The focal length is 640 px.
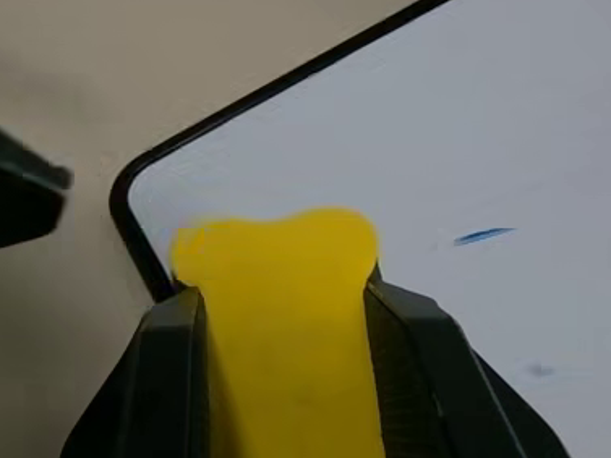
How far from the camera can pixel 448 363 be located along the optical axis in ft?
0.245

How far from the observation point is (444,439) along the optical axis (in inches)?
2.56

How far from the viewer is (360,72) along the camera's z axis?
0.519 ft

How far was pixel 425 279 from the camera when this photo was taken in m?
0.125

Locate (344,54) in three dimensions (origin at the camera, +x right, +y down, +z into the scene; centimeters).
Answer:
(0.9, -4.3, 16.3)

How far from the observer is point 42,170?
6.7 centimetres

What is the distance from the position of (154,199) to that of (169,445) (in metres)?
0.088

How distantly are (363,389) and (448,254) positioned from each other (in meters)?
0.043

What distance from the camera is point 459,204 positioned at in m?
0.133

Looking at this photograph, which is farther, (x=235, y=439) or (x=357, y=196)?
(x=357, y=196)

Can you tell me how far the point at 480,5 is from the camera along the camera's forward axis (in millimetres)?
165

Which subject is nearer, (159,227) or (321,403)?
(321,403)

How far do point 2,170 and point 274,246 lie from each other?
0.050 m

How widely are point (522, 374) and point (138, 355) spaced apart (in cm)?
6.8

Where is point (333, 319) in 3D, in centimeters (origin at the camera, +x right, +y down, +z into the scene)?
(0.4, 1.4, 9.8)

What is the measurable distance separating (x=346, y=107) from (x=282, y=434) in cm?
8.7

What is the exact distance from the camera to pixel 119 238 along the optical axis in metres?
0.151

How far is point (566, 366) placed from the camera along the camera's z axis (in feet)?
0.368

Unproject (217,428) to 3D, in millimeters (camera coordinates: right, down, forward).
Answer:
(-12, 28, 88)

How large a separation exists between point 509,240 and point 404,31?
64mm
